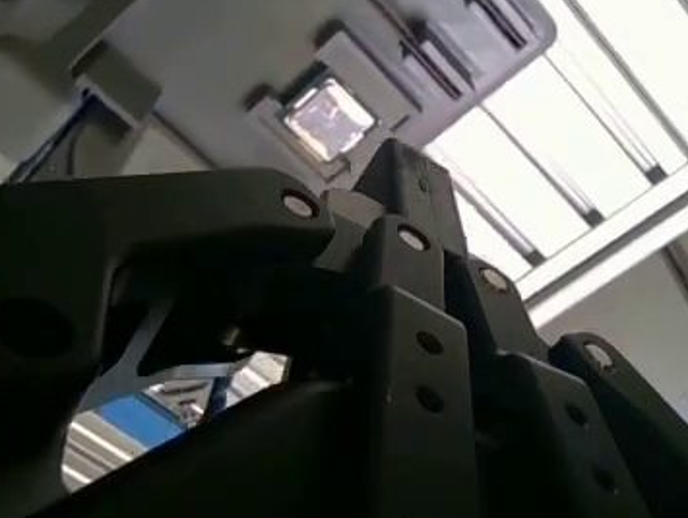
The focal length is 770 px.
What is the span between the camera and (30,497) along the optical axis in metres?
0.071

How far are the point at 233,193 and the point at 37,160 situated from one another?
214 mm

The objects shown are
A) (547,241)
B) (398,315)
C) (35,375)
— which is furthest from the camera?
(547,241)

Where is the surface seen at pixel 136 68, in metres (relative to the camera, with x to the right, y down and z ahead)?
(-0.097, -0.089, 0.359)

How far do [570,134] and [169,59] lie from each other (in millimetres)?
200

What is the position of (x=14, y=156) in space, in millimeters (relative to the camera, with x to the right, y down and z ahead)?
(-100, -32, 236)

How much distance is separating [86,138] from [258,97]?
0.084 metres

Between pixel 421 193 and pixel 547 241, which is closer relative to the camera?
pixel 421 193

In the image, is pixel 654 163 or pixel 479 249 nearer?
pixel 654 163

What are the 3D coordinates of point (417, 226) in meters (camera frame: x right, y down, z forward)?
(0.012, -0.005, 0.124)

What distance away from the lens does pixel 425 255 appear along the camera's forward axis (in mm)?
116

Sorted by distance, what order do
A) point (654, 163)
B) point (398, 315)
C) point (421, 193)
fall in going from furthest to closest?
point (654, 163)
point (421, 193)
point (398, 315)

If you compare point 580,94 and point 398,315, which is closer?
point 398,315

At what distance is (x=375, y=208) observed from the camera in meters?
0.135

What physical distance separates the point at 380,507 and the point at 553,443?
0.086 ft

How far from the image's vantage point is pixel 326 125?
36.0 centimetres

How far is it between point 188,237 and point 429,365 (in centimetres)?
3.3

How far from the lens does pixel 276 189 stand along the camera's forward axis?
0.112 metres

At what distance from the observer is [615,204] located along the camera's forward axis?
40.2 cm

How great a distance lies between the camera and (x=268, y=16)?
0.342 m

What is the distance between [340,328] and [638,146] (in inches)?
12.75

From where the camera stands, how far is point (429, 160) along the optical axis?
0.520 feet

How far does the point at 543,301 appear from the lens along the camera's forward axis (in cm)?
43.8
